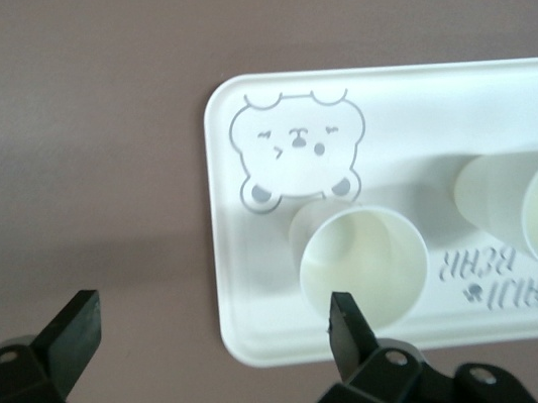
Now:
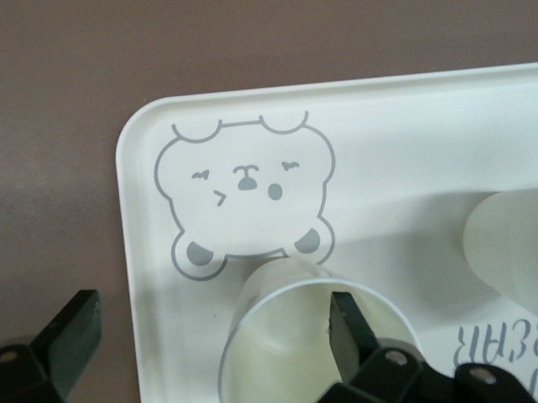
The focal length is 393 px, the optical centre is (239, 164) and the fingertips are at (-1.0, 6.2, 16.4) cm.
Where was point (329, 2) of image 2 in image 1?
[369, 2]
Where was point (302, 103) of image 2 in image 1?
[343, 82]
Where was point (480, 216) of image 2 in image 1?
[468, 173]
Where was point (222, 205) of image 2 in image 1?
[279, 158]
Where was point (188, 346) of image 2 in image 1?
[250, 261]
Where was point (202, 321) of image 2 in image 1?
[261, 244]
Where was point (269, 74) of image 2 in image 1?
[318, 58]
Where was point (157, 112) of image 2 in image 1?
[234, 86]
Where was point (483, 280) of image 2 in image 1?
[467, 218]
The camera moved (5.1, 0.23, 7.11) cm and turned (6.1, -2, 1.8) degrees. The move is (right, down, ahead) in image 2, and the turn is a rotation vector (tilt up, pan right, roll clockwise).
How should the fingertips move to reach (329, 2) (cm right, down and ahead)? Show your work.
Match in image 1: (369, 2)
Lens distortion: small
Without the rotation = (369, 2) rotated by (-6.1, 2, -1.8) degrees = (375, 43)
Parallax in x = 375 - 329 = 46 px
Pixels from centre = 375 - 239 = 136 px
Depth = (focal length * move right - pixels from centre * move ahead) / parallax = (393 * 5.1 - 136 * 7.11) / 46 = (2004.3 - 966.96) / 46 = 1037.34 / 46 = 22.6 cm
Right of the camera = (x - centre x) * depth / focal length = (329 - 239) * 22.6 / 393 = 5.2 cm
Down from the camera = (y - centre y) * depth / focal length = (2 - 164) * 22.6 / 393 = -9.3 cm
Offset = (right, down, depth) - fingertips = (5.2, -9.3, 22.6) - (-1.0, 6.2, 16.4) = (6.2, -15.5, 6.2) cm
Between the fingers? no
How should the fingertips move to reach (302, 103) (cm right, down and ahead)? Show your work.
Match in image 1: (343, 82)
Lens distortion: small
Without the rotation = (343, 82) rotated by (-6.1, 2, -1.8) degrees = (354, 121)
Parallax in x = 354 - 302 = 52 px
Pixels from centre = 354 - 239 = 115 px
Depth = (focal length * move right - pixels from centre * move ahead) / parallax = (393 * 5.1 - 115 * 7.11) / 52 = (2004.3 - 817.65) / 52 = 1186.65 / 52 = 22.8 cm
Right of the camera = (x - centre x) * depth / focal length = (302 - 239) * 22.8 / 393 = 3.7 cm
Down from the camera = (y - centre y) * depth / focal length = (103 - 164) * 22.8 / 393 = -3.5 cm
Offset = (right, down, depth) - fingertips = (3.7, -3.5, 22.8) - (-1.0, 6.2, 16.4) = (4.7, -9.7, 6.4) cm
Between the fingers? no
